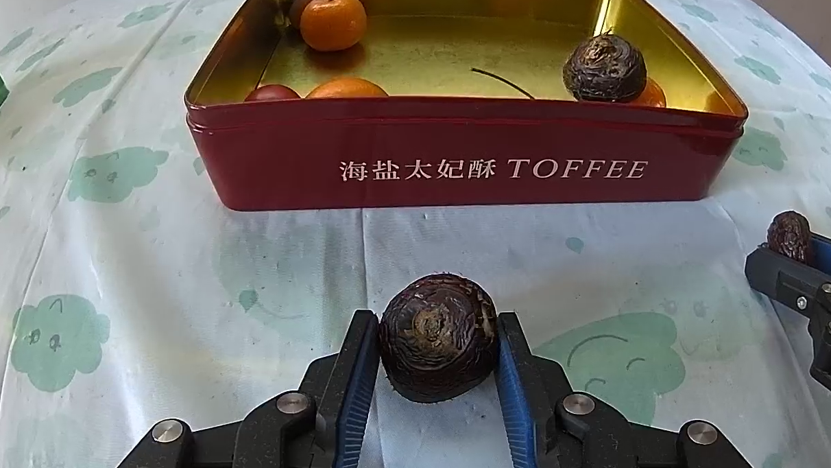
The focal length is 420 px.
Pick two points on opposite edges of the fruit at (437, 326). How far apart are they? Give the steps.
True size ≈ 3.5 cm
Edge pixels: (434, 274), (442, 401)
Size in the image = sqrt((442 - 434)^2 + (401 - 274)^2) = 127 px
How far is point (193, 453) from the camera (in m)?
0.061
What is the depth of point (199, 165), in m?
0.177
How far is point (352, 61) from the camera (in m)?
0.236
